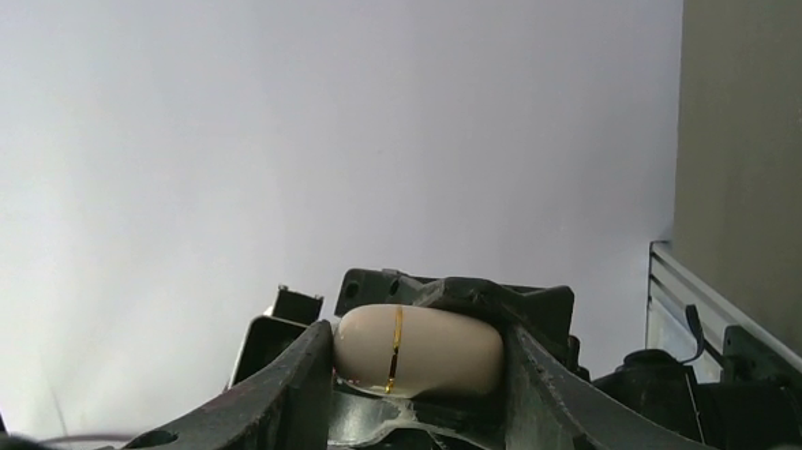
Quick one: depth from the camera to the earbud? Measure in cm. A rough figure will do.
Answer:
12 centimetres
